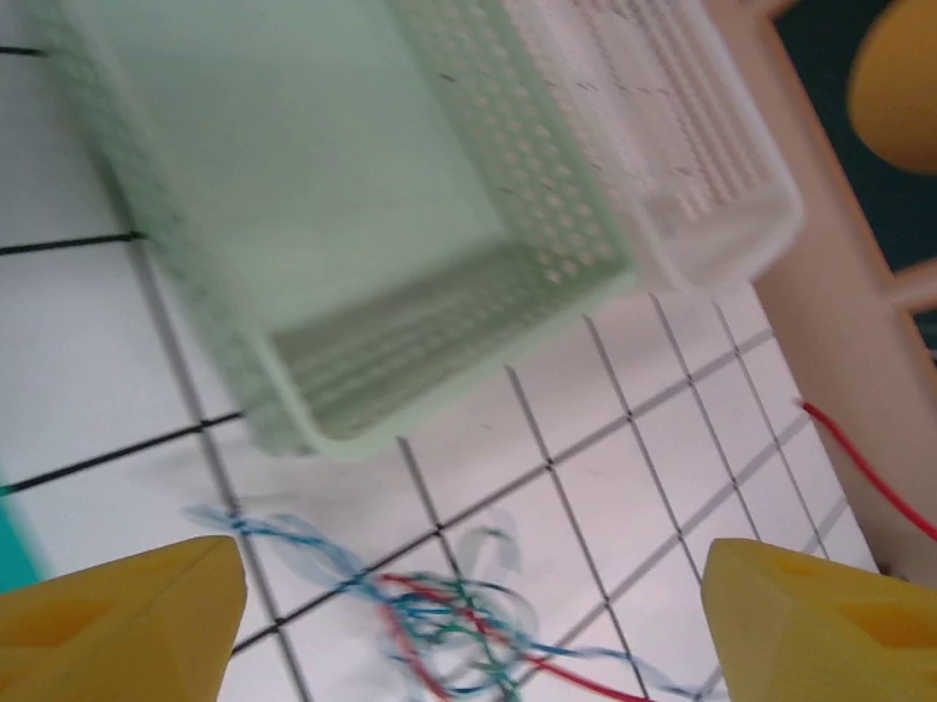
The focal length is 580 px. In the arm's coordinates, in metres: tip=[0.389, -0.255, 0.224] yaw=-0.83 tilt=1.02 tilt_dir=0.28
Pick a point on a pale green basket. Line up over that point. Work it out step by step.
Pale green basket: at (366, 196)
Where the gripper would land: (187, 586)
Offset right in the image ≈ 0.062 m
Offset up in the image ≈ 0.231 m
Image right, in the arm's axes = (cos(yaw), sin(yaw)) = (cos(-0.83), sin(-0.83)) = (0.675, -0.738)
Image up, in the arm's axes = (-sin(yaw), cos(yaw)) = (0.738, 0.675)
Move = offset right × image right + offset up × image up = 0.062 × (0.675, -0.738) + 0.231 × (0.738, 0.675) = (0.212, 0.110) m
New position = tip + move = (0.389, -0.255) + (0.212, 0.110) = (0.601, -0.145) m
Length of the move = √(0.212² + 0.110²) = 0.239 m
Lined up before moving (within 0.02 m)? 0.239 ≥ 0.02, so no
